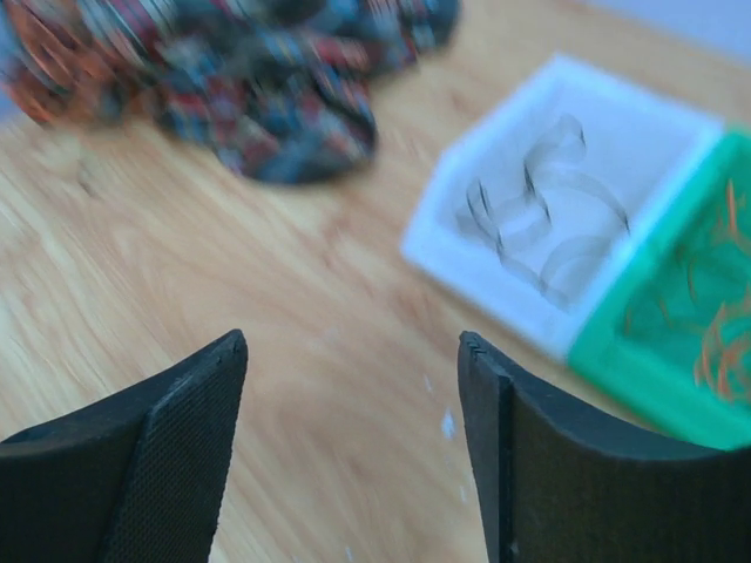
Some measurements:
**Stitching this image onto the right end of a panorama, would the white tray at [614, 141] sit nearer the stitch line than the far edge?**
no

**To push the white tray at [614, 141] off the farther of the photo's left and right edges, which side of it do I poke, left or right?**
right

